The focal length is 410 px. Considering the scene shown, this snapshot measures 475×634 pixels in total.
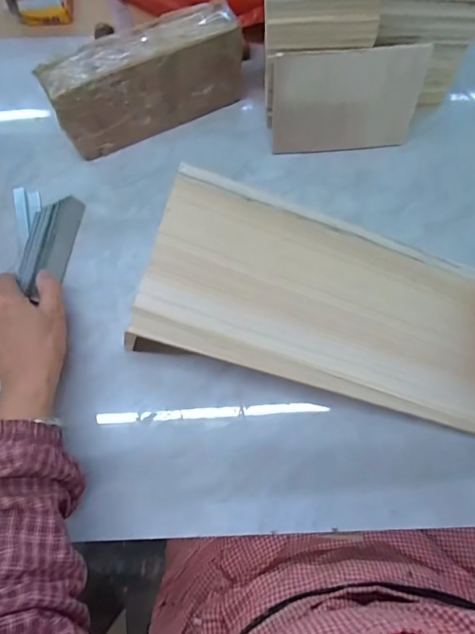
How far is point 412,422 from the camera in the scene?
0.391 metres

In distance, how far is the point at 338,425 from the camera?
399mm

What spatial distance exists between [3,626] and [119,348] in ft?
0.778

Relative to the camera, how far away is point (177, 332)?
33.3 cm

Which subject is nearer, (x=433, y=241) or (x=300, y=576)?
(x=300, y=576)

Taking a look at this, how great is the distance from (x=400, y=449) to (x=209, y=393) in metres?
0.189

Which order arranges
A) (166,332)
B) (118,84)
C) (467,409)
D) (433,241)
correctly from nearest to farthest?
(166,332) < (467,409) < (118,84) < (433,241)

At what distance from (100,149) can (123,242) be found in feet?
0.381

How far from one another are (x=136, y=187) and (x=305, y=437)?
1.088 feet

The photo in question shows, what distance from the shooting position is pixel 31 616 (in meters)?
0.248

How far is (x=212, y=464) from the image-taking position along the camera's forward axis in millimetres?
391

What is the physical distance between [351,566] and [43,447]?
0.976 feet

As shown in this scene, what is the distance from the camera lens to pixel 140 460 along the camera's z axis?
390mm

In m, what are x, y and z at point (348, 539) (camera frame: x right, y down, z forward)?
(0.118, 0.238, 0.442)

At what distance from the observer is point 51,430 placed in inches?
13.26

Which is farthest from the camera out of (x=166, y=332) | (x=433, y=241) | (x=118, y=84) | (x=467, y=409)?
(x=433, y=241)

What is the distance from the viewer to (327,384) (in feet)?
1.162

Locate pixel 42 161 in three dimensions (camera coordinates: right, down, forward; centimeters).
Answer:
(-23.1, -18.5, 49.2)

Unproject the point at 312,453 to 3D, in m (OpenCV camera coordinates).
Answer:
(0.072, 0.131, 0.397)

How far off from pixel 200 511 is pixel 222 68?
457mm

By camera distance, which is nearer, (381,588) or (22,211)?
(381,588)

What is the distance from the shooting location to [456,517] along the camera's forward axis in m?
0.377

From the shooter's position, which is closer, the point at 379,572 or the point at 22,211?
the point at 379,572
